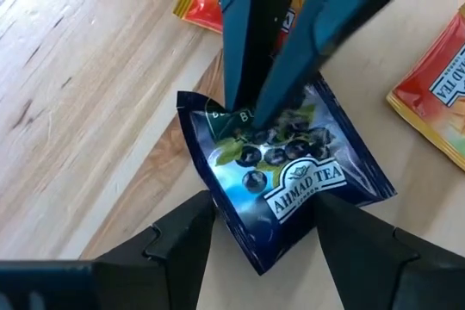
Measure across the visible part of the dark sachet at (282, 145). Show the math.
Real size ~ 6.3 cm
Edges: (210, 189), (342, 110)
Apparent size = sqrt((342 - 210)**2 + (189 - 110)**2) = 154 px
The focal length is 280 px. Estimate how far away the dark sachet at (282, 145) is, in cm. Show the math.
Distance from the camera = focal length * real size / apparent size = 280 * 6.3 / 154 = 11.5 cm
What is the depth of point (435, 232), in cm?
11.6
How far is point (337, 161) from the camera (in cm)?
11.0
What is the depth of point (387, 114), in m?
0.12
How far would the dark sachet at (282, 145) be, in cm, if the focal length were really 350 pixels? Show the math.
Distance from the camera = focal length * real size / apparent size = 350 * 6.3 / 154 = 14.3 cm
